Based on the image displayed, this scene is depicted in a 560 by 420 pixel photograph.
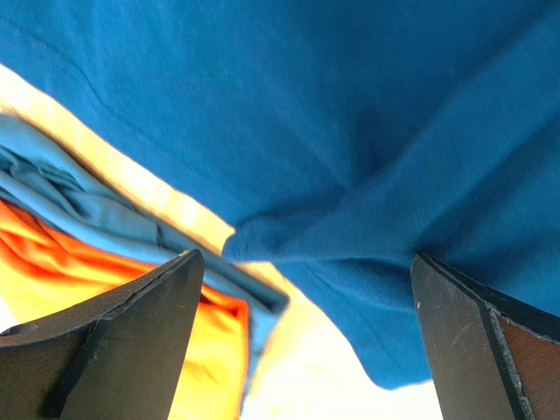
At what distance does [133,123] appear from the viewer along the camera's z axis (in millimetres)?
185

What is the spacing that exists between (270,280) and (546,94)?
0.164 metres

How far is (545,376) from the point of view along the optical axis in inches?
2.40

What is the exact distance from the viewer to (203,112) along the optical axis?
6.47 inches

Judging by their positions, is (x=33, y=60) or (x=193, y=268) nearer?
(x=193, y=268)

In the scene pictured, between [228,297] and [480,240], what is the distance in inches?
5.51

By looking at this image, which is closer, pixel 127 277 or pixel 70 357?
pixel 70 357

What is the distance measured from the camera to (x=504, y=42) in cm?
9.6

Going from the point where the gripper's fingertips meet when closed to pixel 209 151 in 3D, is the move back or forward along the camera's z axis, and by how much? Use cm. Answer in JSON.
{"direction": "forward", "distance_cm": 2.6}

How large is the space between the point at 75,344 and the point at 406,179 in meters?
0.106

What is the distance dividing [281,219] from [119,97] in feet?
0.305

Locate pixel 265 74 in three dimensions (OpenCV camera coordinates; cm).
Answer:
(-0.5, -4.9, 13.9)

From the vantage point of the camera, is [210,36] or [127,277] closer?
[210,36]

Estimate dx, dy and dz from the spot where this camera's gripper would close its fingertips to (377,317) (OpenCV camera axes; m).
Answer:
(0.038, 0.033, 0.037)

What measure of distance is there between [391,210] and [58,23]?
0.550 ft

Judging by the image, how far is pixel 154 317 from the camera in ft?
0.340

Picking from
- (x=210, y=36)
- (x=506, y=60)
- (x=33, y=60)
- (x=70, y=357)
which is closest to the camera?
(x=70, y=357)

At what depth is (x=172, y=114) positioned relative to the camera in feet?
0.564

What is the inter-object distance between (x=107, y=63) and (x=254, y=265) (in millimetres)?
123

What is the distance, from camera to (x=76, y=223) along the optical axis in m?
0.229

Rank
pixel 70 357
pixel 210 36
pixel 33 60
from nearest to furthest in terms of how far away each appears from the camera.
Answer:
pixel 70 357 → pixel 210 36 → pixel 33 60

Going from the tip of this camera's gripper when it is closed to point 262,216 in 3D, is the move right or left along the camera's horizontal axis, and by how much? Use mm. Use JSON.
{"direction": "left", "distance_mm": 19}

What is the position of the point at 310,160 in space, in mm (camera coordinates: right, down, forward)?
(12, -20, 153)

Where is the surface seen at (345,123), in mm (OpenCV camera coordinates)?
(24, -31, 135)

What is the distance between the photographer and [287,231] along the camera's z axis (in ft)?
0.564

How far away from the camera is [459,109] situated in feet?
0.363

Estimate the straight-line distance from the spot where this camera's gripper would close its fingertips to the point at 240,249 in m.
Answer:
0.054
